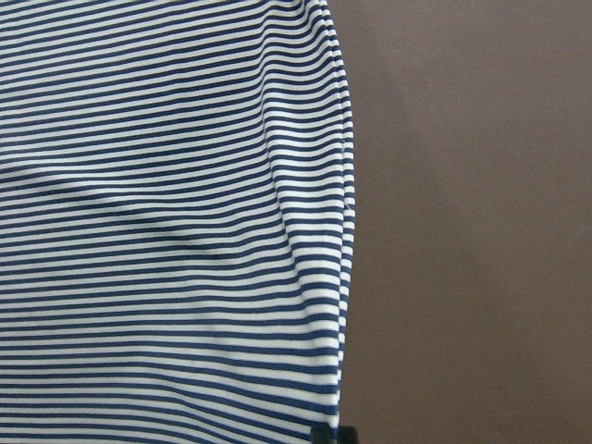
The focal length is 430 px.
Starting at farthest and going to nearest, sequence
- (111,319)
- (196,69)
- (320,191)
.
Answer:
(196,69), (111,319), (320,191)

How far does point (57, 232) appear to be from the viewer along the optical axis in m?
0.242

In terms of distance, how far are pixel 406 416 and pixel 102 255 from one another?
0.618ft

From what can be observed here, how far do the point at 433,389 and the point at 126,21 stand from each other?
0.280 m

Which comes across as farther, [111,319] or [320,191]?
[111,319]

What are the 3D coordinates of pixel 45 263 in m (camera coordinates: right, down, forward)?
(-0.141, 0.024, 0.240)

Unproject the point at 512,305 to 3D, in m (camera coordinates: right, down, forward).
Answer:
(0.115, 0.045, 0.227)

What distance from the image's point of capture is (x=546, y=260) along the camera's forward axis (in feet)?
0.740

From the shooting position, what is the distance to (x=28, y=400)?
223 millimetres

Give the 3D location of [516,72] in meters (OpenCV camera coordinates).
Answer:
(0.120, -0.081, 0.233)

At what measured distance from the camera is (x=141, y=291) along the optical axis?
0.747 ft

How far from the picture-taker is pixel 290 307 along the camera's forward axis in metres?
0.194

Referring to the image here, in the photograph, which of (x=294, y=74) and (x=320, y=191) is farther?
(x=294, y=74)

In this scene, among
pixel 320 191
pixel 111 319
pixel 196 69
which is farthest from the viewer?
pixel 196 69

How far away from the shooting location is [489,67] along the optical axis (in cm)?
23.5

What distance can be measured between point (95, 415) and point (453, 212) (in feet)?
0.706

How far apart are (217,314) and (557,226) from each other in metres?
0.183

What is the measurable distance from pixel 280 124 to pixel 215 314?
0.340ft

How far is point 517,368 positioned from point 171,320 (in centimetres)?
18.3

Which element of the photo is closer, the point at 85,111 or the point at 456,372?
the point at 456,372

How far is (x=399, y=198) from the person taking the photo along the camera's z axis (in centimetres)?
24.0

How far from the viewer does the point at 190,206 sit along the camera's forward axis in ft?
0.774

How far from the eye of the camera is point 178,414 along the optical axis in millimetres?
207
